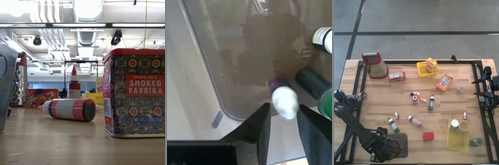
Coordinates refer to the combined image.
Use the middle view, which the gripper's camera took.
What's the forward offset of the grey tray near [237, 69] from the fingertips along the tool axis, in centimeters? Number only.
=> 3.1
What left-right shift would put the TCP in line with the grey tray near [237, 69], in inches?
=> left: 1.5
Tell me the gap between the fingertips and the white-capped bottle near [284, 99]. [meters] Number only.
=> 0.012
